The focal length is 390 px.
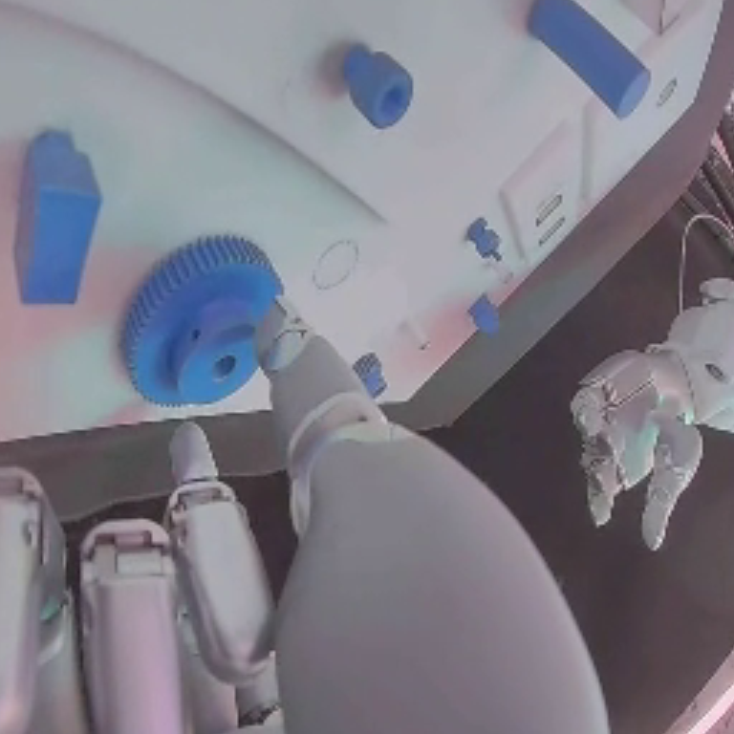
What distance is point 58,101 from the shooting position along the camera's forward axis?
2.38 inches

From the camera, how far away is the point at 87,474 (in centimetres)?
15.4

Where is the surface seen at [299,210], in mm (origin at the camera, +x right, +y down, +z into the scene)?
(-22, -45, 135)

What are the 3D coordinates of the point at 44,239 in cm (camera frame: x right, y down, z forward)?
(-5.6, -2.2, 5.4)

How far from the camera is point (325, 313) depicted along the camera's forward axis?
0.644ft

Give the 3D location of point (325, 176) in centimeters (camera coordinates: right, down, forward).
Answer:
(-1.3, -5.3, 13.1)

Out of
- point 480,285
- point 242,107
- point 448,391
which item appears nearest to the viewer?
point 242,107

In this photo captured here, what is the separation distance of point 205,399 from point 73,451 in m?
0.072

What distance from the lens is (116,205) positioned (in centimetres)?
8.7

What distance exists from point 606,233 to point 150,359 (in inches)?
19.83

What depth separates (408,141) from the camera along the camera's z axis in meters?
0.125

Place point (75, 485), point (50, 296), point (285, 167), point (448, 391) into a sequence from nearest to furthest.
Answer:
point (50, 296) → point (285, 167) → point (75, 485) → point (448, 391)

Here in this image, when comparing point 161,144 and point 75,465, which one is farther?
point 75,465

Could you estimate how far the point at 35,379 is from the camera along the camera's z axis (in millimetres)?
99

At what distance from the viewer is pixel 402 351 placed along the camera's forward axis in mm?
309

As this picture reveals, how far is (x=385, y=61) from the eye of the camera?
0.279 feet

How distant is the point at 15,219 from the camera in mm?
67

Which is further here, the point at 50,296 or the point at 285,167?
the point at 285,167

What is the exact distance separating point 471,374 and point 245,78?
0.509m

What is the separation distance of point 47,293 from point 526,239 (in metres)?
0.280

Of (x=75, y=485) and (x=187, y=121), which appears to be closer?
(x=187, y=121)

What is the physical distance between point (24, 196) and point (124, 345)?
2.42 inches

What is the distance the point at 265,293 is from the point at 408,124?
65 mm
